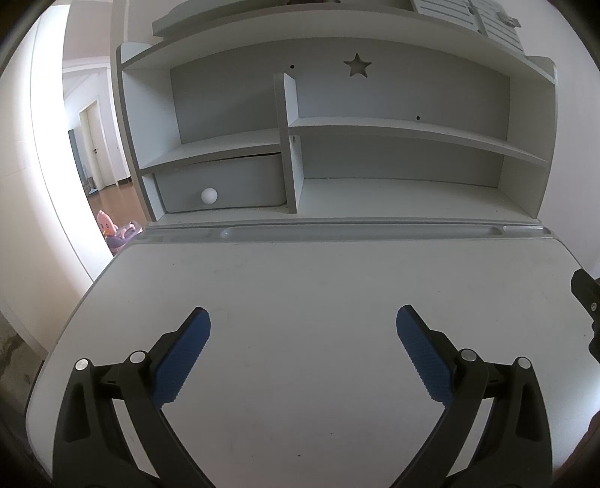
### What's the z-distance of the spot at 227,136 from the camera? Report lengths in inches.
14.9 inches

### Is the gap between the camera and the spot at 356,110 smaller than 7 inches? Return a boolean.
false

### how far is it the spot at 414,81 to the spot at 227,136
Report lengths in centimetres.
36.3 centimetres

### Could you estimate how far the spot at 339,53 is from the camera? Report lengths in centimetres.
30.0 centimetres

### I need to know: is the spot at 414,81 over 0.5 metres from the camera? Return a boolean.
false

